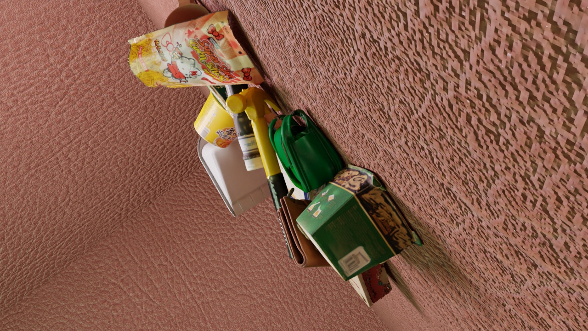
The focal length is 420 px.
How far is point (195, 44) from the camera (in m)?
0.63
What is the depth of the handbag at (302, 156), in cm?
63.1
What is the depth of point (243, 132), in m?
0.72
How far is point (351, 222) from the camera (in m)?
0.49
